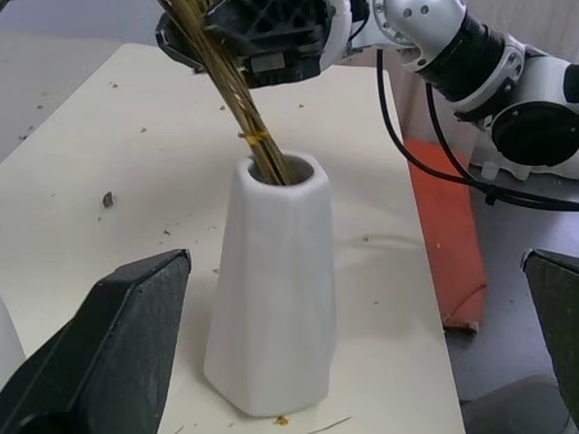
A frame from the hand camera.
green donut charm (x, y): not in the image
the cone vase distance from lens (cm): 23.2
